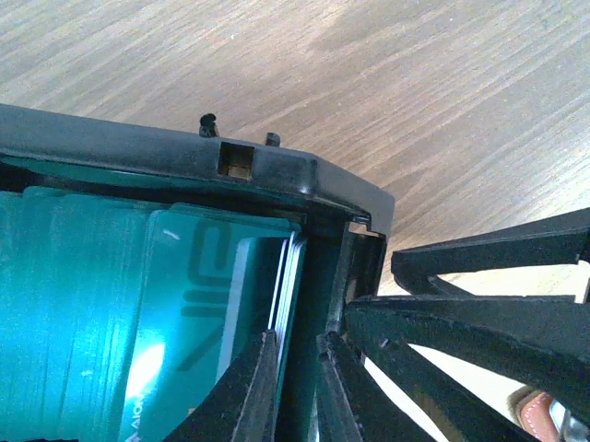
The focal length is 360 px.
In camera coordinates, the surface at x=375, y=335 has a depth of 0.11 m.
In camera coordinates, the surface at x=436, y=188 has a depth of 0.17 m.
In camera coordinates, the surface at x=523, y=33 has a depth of 0.17 m.
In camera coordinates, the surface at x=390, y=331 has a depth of 0.10 m.
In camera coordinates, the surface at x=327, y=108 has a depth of 0.16 m.
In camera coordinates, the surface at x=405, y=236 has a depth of 0.16 m.
